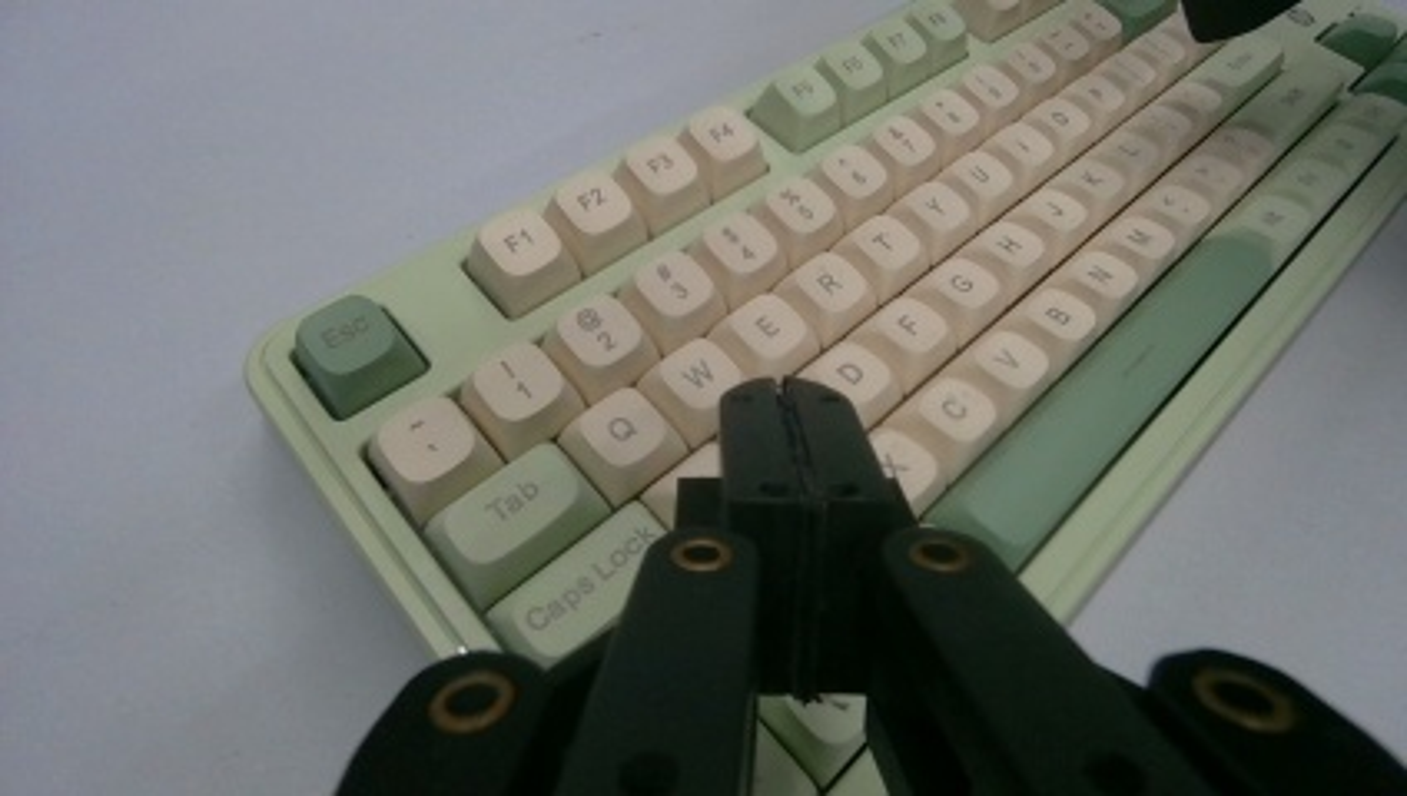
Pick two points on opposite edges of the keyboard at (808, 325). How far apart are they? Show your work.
Physical span ≈ 25.4 cm
Endpoints: (247, 380), (1340, 274)
Span in pixels = sqrt((1340 - 247)^2 + (380 - 274)^2) = 1098 px
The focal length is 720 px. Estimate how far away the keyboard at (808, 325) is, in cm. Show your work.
Distance from the camera = focal length * physical span / span in pixels = 720 * 25.4 / 1098 = 16.7 cm
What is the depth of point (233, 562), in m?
0.147
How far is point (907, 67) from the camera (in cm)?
19.7
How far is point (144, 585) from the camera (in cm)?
14.3
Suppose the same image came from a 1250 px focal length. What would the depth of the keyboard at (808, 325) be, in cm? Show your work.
Distance from the camera = focal length * physical span / span in pixels = 1250 * 25.4 / 1098 = 28.9 cm
